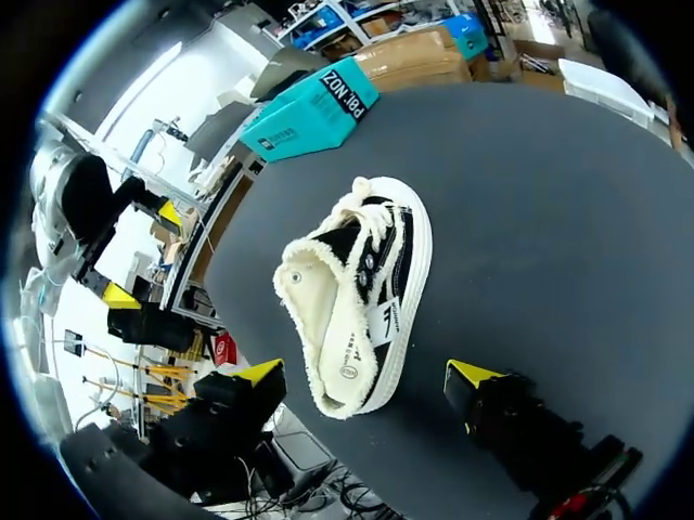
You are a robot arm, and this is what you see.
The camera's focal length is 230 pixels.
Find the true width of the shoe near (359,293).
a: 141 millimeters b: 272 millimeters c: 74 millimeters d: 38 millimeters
a: 141 millimeters
